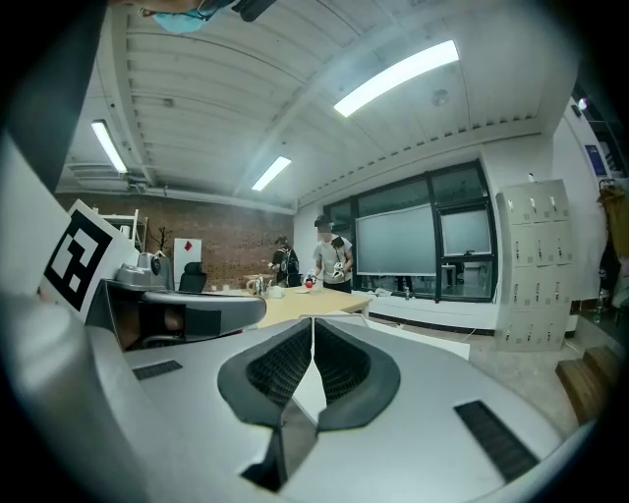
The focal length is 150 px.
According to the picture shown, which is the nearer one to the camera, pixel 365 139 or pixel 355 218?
pixel 365 139

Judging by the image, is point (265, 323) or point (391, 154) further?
point (391, 154)

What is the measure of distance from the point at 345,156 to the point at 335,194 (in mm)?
1011

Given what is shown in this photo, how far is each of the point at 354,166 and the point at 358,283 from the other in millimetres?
2413

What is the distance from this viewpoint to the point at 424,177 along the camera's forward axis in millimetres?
2131

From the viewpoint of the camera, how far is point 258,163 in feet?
7.837

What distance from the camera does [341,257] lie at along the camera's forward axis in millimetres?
1774

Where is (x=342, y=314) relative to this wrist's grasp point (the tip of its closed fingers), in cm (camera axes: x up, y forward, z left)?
(-35.0, 72.6, -17.2)

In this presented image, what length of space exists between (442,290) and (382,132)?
2567mm

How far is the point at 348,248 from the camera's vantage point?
1.787 m

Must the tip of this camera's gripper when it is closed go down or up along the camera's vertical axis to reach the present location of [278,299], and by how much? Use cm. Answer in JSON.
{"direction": "down", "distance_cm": 42.3}

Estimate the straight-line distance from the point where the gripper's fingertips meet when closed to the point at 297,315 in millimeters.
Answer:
901

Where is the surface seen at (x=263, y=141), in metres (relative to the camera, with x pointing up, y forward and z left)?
(1.406, 1.683, 0.679)

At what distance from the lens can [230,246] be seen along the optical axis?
3.325 meters

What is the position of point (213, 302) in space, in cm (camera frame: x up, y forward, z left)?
(-4.4, 10.3, 8.2)

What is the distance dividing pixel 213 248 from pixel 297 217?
2.428m

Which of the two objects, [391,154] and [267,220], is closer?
[391,154]

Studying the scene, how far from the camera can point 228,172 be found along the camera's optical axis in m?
2.523

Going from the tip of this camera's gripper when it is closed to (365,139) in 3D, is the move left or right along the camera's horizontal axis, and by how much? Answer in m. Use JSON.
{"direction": "right", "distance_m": 0.748}

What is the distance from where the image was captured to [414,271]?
228.5 cm

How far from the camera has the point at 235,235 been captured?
134.29 inches

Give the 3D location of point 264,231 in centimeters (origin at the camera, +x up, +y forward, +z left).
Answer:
(43.6, 392.7, 136.4)

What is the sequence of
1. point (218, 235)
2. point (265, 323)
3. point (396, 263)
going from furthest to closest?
point (218, 235), point (396, 263), point (265, 323)

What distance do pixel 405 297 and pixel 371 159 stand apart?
2.489 meters

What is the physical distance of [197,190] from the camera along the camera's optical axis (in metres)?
2.876

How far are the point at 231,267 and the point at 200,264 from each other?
1871 millimetres

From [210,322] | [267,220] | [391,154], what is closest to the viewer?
[210,322]
